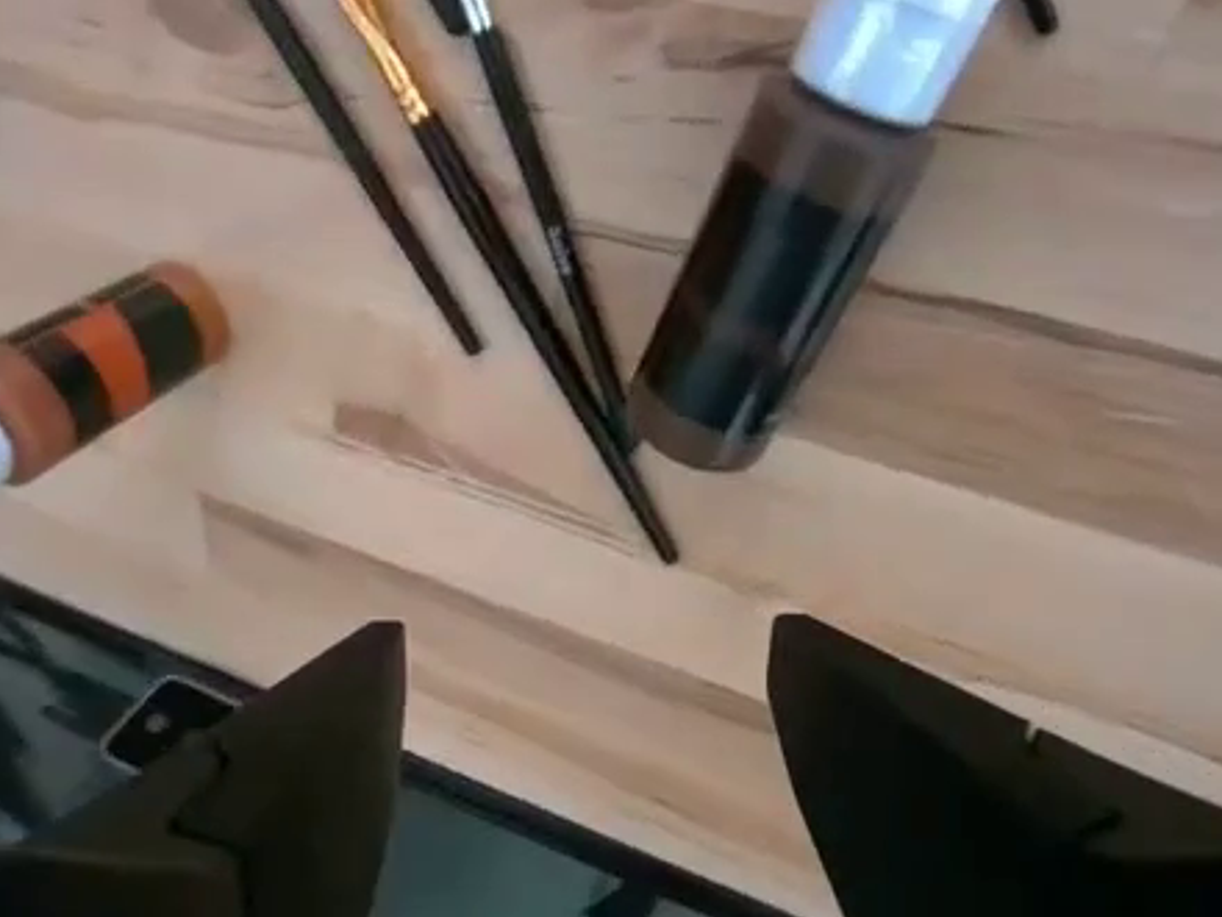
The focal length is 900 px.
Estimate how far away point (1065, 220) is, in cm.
17.7
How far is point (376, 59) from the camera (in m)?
0.214
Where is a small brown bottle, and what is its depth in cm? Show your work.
Location: (829, 157)
Endpoints: (723, 178), (878, 247)
Span in the image = sqrt((878 - 723)^2 + (247 - 178)^2) = 170 px
True span ≈ 3.1 cm
Distance from the camera = focal length * true span / span in the image = 900 * 3.1 / 170 = 16.4 cm
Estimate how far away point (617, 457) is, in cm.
24.8
